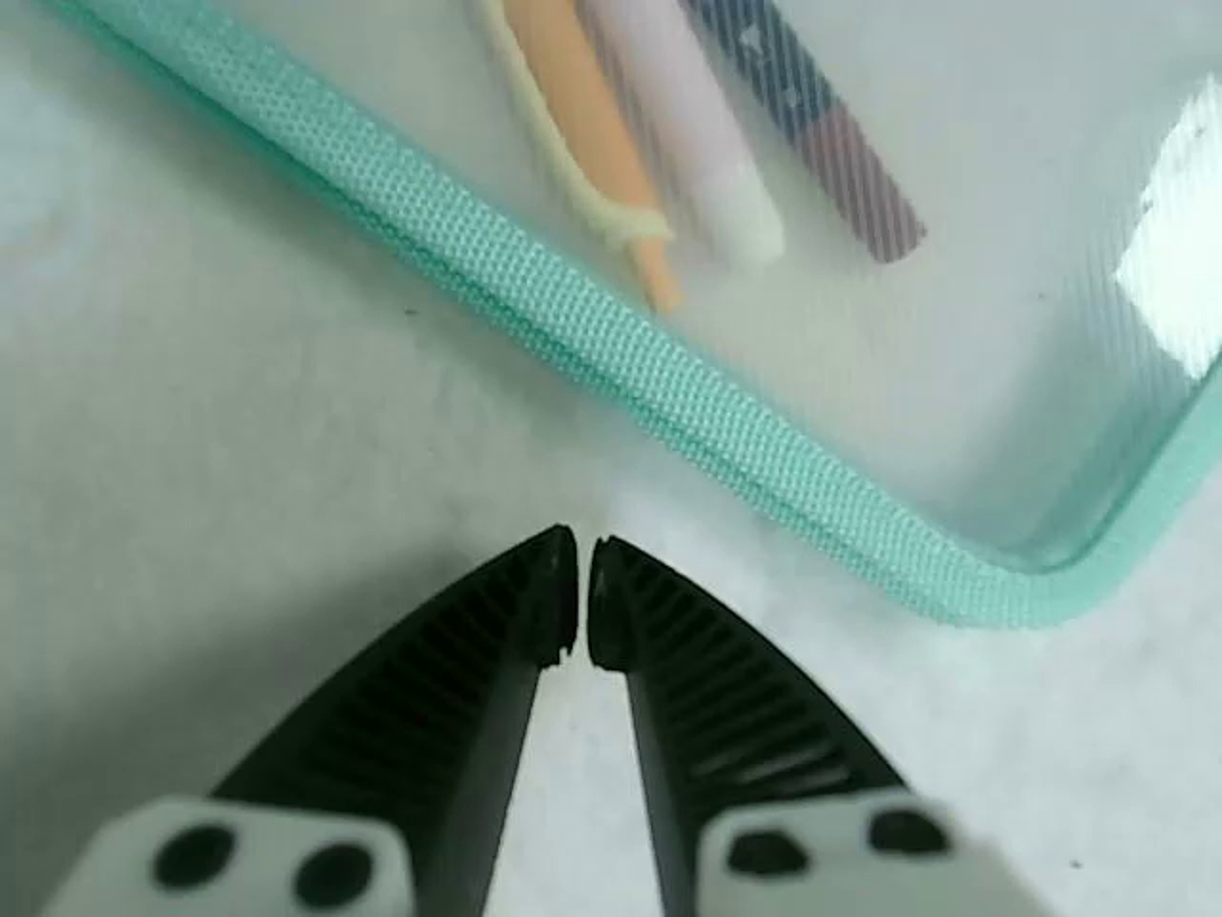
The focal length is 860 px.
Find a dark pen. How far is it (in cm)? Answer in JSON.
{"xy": [812, 113], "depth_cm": 15.7}
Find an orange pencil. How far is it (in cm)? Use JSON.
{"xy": [596, 144], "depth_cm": 14.9}
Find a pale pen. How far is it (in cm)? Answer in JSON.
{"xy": [692, 163], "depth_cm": 15.1}
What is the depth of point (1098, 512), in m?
0.159
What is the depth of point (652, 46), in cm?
15.2
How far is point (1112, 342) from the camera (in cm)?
16.0
